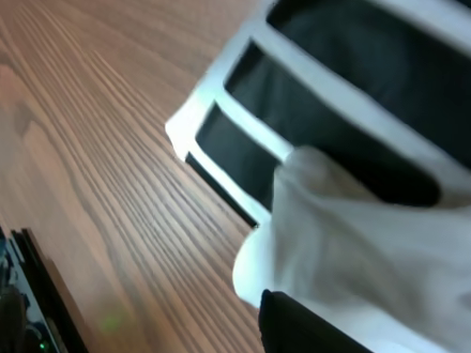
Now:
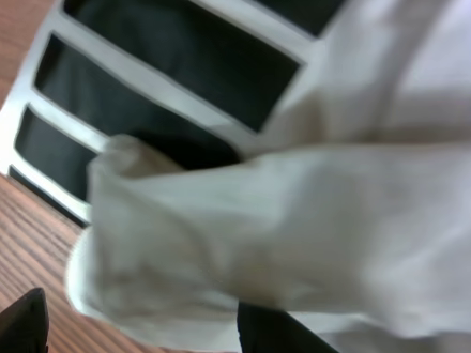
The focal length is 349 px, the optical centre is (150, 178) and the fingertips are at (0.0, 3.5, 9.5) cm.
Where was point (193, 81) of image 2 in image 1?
[401, 109]
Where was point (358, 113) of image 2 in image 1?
out of view
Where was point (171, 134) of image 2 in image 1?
[362, 155]
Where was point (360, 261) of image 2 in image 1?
out of view
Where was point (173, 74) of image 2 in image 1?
[379, 98]
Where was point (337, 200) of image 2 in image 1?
out of view
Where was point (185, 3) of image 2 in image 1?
[406, 29]
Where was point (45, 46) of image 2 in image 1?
[242, 52]
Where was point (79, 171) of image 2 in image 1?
[256, 172]
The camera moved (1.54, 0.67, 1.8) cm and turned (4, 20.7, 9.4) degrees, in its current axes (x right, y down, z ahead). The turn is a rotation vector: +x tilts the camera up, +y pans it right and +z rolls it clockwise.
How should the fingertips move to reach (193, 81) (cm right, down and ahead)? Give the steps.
In image 1: (401, 109)
Lens distortion: small
Corrected for the turn = (401, 109) rotated by (-4, -20.7, -9.4) degrees = (233, 119)
Parallax in x = 233 - 193 = 40 px
Pixels from centre = 233 - 150 = 83 px
Depth = (focal length * move right - pixels from centre * move ahead) / parallax = (349 * 1.54 - 83 * 1.8) / 40 = (537.46 - 149.4) / 40 = 388.06 / 40 = 9.7 cm
Right of the camera = (x - centre x) * depth / focal length = (193 - 150) * 9.7 / 349 = 1.2 cm
Down from the camera = (y - centre y) * depth / focal length = (81 - 178) * 9.7 / 349 = -2.7 cm
From the fingertips = (right, down, depth) - fingertips = (1.2, -2.7, 9.7) - (0.0, 3.5, 9.5) = (1.2, -6.2, 0.2) cm
Between the fingers? no
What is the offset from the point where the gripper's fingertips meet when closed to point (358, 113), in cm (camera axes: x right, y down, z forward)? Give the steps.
In image 1: out of view, so can't triangulate
Depth ≈ 7.8 cm
Right of the camera = (x - centre x) * depth / focal length = (358 - 150) * 7.8 / 349 = 4.6 cm
Down from the camera = (y - centre y) * depth / focal length = (113 - 178) * 7.8 / 349 = -1.5 cm
From the fingertips = (right, down, depth) - fingertips = (4.6, -1.5, 7.8) - (0.0, 3.5, 9.5) = (4.6, -5.0, -1.7) cm
Between the fingers? no
